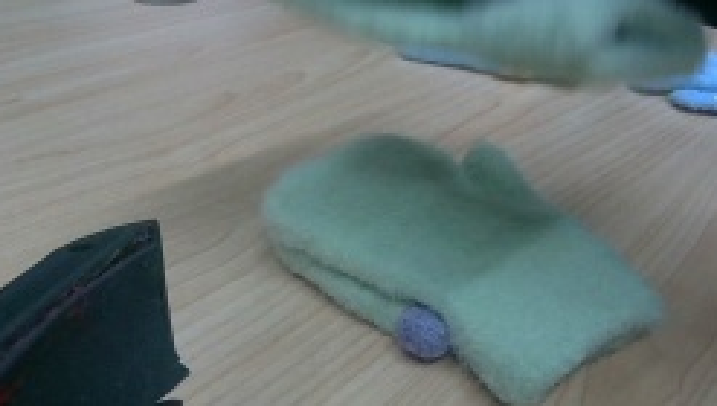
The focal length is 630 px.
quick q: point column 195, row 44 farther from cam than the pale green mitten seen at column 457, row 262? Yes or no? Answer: Yes.
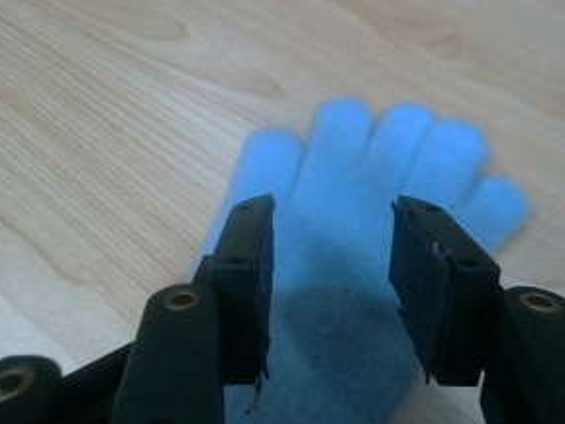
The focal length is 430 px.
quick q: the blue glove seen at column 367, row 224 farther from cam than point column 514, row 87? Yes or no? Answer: No.
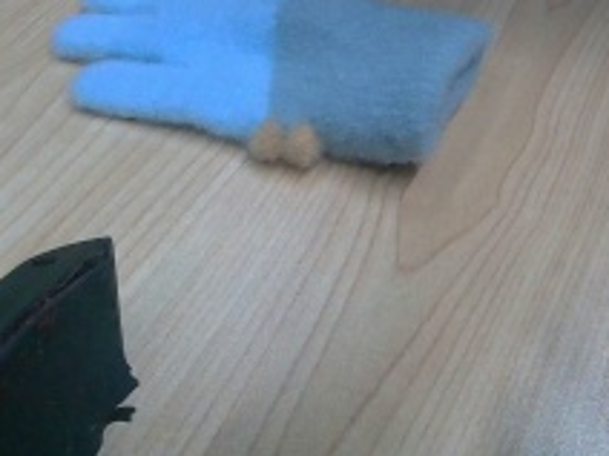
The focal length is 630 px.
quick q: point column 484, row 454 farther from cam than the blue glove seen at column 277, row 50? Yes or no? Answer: No.
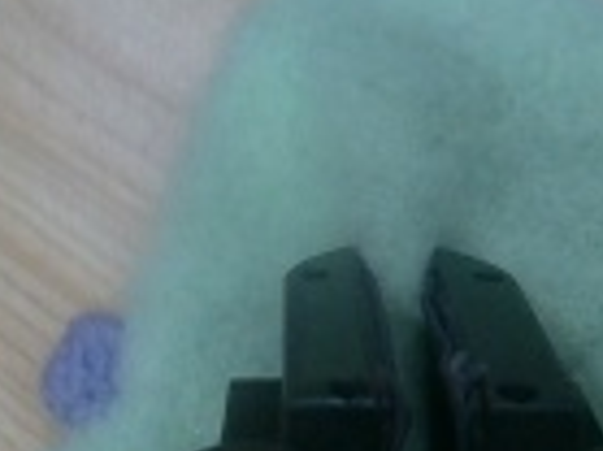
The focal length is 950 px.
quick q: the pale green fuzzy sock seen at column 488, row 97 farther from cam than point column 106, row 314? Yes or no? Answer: No.
